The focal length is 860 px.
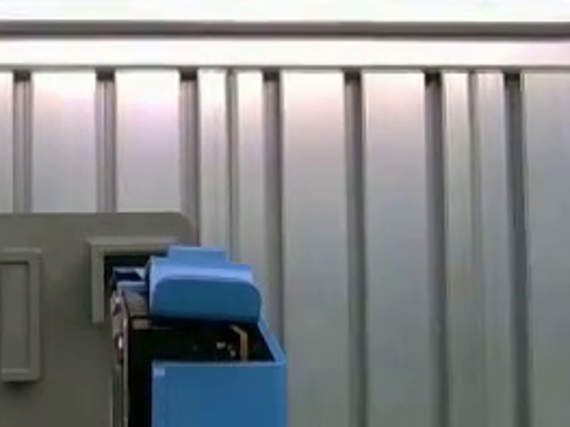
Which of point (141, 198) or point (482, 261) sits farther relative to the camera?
point (482, 261)

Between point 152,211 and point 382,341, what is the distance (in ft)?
0.41

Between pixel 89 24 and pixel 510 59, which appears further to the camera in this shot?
pixel 510 59

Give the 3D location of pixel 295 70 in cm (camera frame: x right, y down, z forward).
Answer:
(0.4, -6.9, 41.8)

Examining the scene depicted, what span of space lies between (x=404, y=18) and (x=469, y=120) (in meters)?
0.06

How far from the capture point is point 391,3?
0.43 m

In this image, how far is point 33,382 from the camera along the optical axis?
0.38 m

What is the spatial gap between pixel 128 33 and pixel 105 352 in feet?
0.49

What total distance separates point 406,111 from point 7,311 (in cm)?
21.2

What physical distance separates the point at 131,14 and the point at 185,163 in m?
0.07

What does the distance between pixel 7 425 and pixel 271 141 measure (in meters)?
0.18

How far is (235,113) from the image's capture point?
0.41 m

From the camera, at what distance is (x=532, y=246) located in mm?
441

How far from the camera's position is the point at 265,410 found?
12.2cm

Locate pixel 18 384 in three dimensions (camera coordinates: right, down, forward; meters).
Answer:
(-0.121, 0.078, 0.376)

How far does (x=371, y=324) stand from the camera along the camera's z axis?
1.387 ft

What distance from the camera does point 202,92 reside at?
0.41 meters

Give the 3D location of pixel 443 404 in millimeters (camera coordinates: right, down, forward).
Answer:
(73, 91, 430)

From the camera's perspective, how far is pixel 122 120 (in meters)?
0.40

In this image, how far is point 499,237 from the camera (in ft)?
1.44
